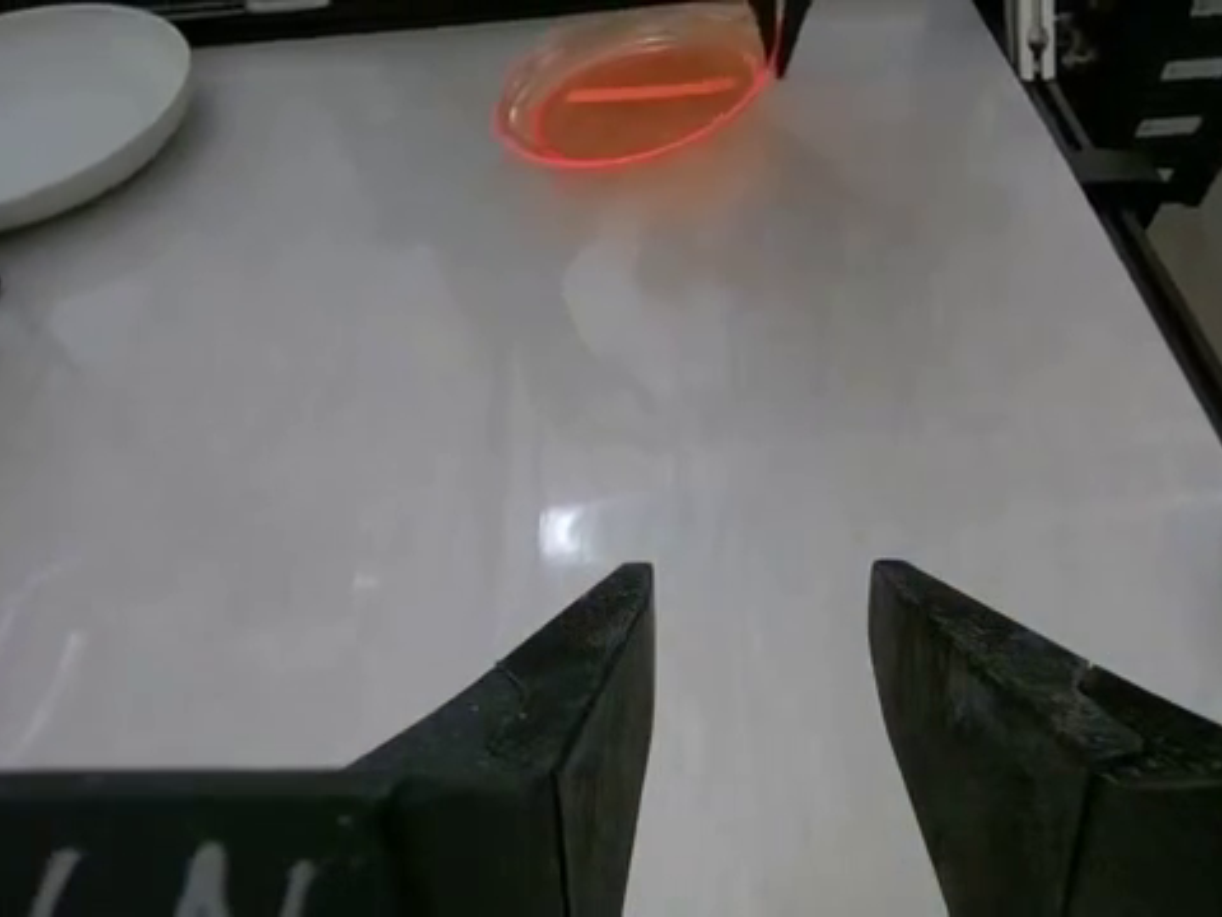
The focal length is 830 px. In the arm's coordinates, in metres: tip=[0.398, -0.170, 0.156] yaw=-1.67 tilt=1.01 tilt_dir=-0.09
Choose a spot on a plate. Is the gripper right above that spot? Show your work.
Plate: at (632, 103)
Spot straight below the gripper: (735, 870)
Offset right in the picture ≈ -0.043 m
Offset up in the picture ≈ 0.373 m
Picture right, in the arm's axes = (cos(yaw), sin(yaw)) = (cos(-1.67), sin(-1.67)) = (-0.099, -0.995)
Picture up, in the arm's axes = (-sin(yaw), cos(yaw)) = (0.995, -0.099)
Move = offset right · picture right + offset up · picture up = -0.043 · (-0.099, -0.995) + 0.373 · (0.995, -0.099) = (0.375, 0.006) m
Goal = tip + move = (0.398, -0.170) + (0.375, 0.006) = (0.773, -0.164) m
Length of the move = √(0.375² + 0.006²) = 0.375 m
Lined up (within 0.02 m)? 0.375 ≥ 0.02, so no
